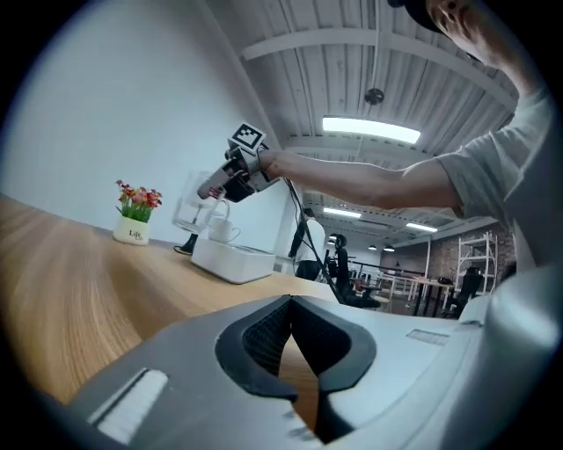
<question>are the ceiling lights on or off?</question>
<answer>they're on</answer>
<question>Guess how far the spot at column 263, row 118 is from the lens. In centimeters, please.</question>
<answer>160.9</answer>
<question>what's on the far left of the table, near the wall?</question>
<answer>it's a white pot with red flowers and green leaves.</answer>
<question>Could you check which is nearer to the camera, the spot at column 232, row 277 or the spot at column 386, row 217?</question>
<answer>spot at column 232, row 277</answer>
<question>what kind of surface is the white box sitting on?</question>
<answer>it's sitting on a light brown wood-grain tabletop.</answer>
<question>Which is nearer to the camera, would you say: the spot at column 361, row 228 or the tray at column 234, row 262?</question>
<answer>tray at column 234, row 262</answer>
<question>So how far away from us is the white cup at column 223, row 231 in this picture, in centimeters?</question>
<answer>37.9</answer>
